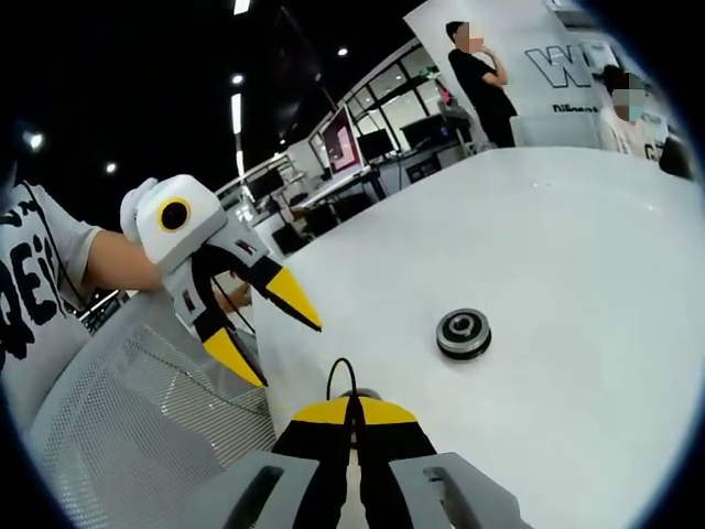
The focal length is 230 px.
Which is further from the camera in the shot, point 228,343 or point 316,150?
point 316,150

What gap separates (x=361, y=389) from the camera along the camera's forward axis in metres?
0.169

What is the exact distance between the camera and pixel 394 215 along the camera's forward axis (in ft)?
1.627

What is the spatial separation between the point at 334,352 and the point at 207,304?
0.129 metres

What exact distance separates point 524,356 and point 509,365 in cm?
1.3

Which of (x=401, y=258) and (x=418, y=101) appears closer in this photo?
(x=401, y=258)

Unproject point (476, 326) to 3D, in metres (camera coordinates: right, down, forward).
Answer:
(0.087, 0.034, 0.149)

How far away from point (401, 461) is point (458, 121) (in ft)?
8.424

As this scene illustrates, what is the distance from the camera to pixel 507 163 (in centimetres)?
48.7

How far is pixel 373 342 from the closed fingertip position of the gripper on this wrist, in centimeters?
8.8

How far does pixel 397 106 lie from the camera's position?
299.0 centimetres

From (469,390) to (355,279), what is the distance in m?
0.226

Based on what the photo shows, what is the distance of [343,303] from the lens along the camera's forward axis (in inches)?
11.44

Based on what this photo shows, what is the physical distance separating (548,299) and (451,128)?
247.2 cm

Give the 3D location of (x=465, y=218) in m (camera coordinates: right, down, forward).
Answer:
(0.172, -0.095, 0.326)

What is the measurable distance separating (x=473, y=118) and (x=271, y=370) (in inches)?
99.84

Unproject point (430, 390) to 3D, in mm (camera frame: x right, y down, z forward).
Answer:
(53, 78, 146)

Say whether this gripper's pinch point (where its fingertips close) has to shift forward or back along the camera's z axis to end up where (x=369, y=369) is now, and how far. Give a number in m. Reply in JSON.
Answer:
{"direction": "forward", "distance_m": 0.062}

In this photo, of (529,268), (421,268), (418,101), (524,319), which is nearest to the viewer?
(524,319)

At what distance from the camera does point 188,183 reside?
5.38 inches

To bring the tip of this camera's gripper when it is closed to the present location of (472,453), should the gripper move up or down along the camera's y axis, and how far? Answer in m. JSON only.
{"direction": "down", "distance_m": 0.039}

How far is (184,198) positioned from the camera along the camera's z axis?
137 millimetres

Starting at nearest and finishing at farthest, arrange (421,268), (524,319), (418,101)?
1. (524,319)
2. (421,268)
3. (418,101)

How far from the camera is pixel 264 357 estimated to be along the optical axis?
0.273 meters

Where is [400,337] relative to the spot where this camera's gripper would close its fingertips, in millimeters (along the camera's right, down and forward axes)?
(36, -10, 76)

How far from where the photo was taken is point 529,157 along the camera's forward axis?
46.0cm

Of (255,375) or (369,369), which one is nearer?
(255,375)
